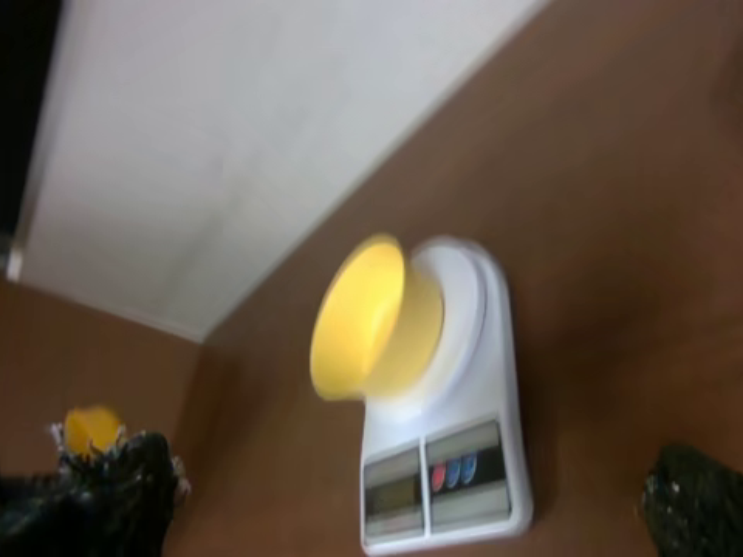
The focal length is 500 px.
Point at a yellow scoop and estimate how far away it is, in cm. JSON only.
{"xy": [356, 324], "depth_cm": 41.6}
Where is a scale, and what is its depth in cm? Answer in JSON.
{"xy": [443, 471], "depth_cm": 31.8}
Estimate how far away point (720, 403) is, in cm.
22.4
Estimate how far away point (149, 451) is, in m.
0.09
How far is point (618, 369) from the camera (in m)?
0.27
